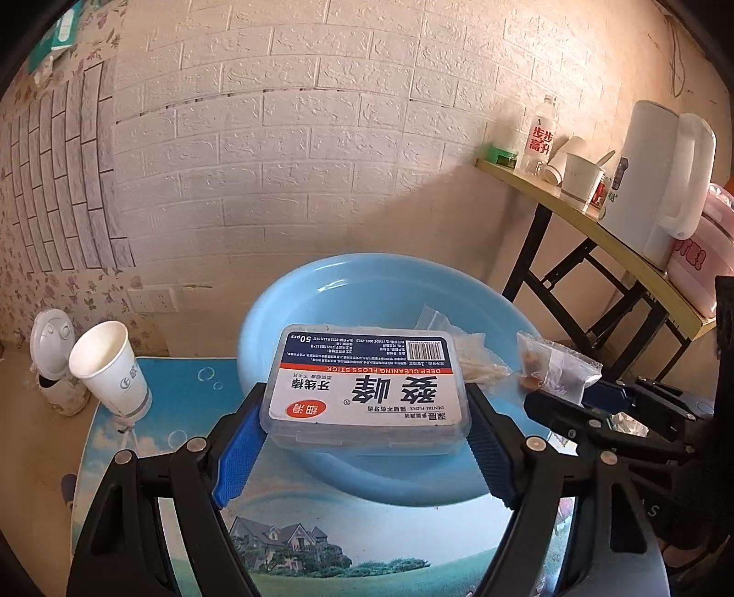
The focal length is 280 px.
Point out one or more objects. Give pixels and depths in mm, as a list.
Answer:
- floss box (367, 377): 106 mm

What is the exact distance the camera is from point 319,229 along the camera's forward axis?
2.093 ft

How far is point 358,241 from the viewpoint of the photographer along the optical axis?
0.67 m

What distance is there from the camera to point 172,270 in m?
0.62

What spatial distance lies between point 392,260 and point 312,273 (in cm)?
9.1

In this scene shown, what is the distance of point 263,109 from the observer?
43.6cm

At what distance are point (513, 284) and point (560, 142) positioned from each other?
443mm

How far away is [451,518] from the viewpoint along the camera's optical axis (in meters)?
0.18

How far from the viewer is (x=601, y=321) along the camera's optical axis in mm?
433

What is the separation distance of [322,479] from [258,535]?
0.11 metres

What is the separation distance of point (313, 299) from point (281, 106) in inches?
17.76

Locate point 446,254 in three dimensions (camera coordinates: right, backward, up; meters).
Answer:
(0.216, -0.735, 0.155)

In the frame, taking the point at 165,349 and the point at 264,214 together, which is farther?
the point at 165,349

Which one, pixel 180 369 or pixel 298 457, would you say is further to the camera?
pixel 180 369

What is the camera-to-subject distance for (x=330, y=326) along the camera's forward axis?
0.12 metres

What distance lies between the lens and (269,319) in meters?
0.22

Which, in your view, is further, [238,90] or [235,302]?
[235,302]

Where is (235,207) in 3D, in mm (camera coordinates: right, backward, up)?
(-298, -561, 236)
